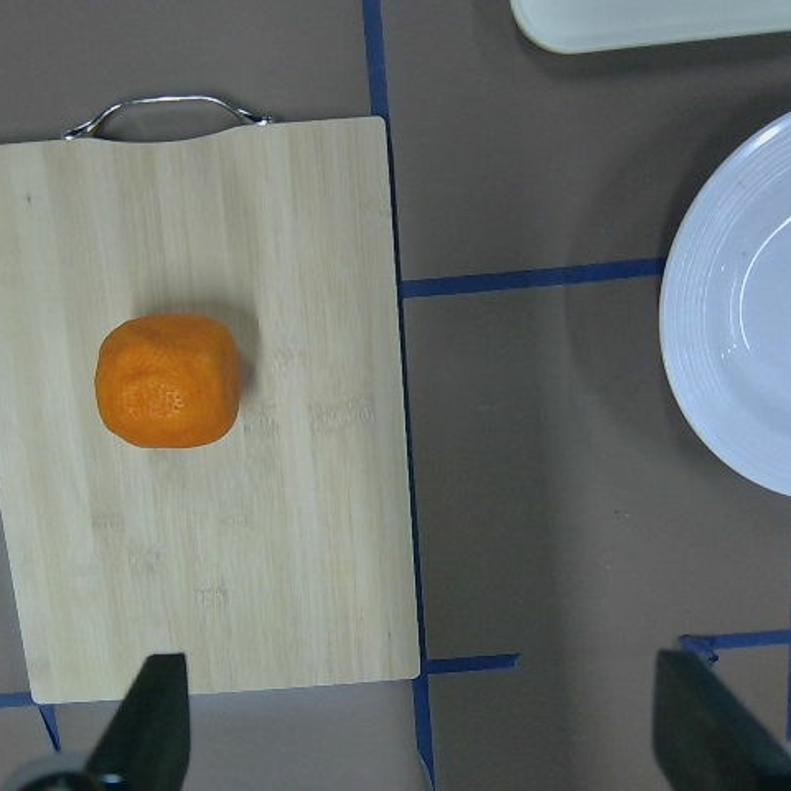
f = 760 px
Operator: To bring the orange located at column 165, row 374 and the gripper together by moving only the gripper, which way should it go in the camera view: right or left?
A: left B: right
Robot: A
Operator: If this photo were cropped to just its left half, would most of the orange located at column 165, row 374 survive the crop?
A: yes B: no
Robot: A
